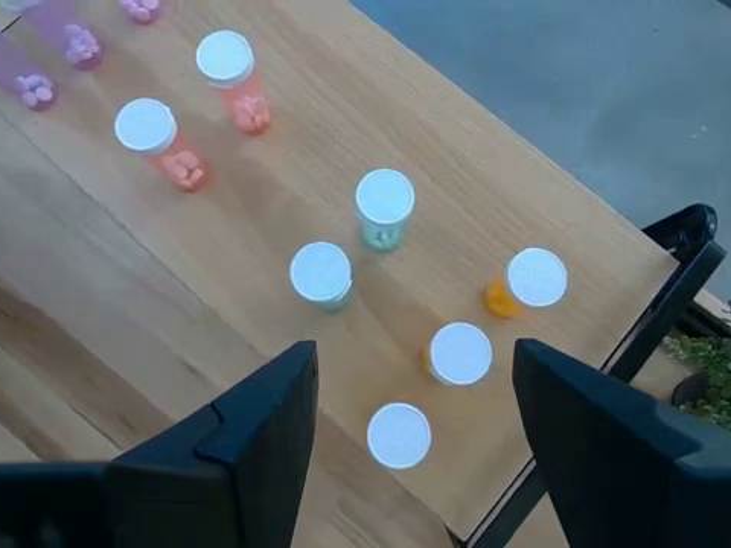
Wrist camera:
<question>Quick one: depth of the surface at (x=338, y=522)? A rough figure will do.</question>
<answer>Close to 39 cm.</answer>
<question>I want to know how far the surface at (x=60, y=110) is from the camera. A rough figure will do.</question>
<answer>Close to 30 cm.</answer>
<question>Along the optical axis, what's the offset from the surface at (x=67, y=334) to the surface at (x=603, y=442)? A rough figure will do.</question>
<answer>Approximately -34 cm.</answer>
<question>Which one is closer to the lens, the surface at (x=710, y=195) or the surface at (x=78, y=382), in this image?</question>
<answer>The surface at (x=78, y=382), I think.</answer>
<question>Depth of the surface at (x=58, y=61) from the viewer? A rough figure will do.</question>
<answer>Maybe 30 cm.</answer>
